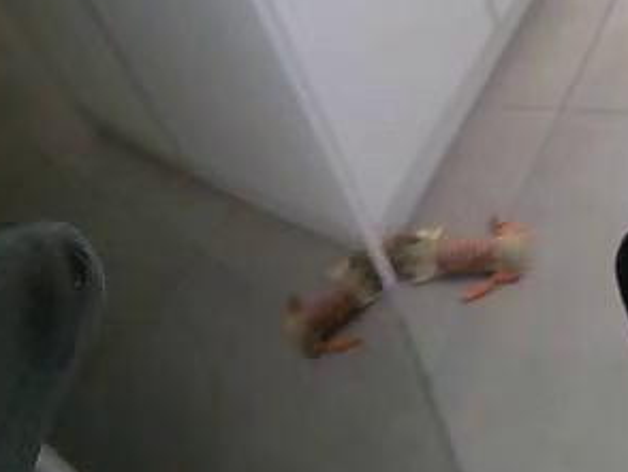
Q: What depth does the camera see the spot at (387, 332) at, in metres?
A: It's roughly 1.035 metres from the lens.
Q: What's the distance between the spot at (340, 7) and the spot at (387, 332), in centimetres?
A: ~38.1 centimetres
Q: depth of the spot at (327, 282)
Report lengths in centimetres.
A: The depth is 108.4 centimetres.
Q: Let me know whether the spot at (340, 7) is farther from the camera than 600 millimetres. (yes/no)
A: yes
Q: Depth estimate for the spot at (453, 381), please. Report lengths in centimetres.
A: 97.1 centimetres, roughly.
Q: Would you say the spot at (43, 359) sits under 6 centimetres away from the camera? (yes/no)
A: no
